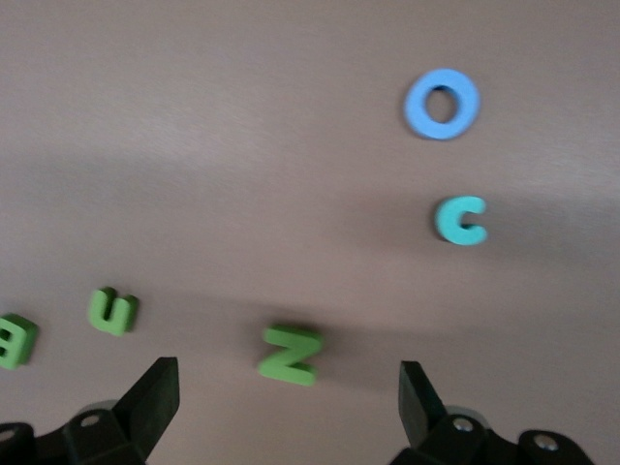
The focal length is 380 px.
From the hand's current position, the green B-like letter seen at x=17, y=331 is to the left.
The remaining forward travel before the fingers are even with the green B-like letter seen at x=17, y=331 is 63 millimeters.
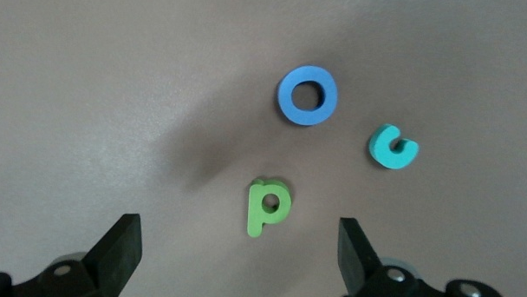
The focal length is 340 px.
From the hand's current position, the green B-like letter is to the right.
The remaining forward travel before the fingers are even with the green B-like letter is 29 millimeters.
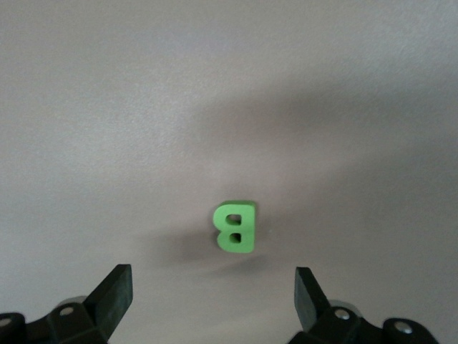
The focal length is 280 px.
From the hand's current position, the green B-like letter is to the right.
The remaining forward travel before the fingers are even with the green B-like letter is 13 millimeters.
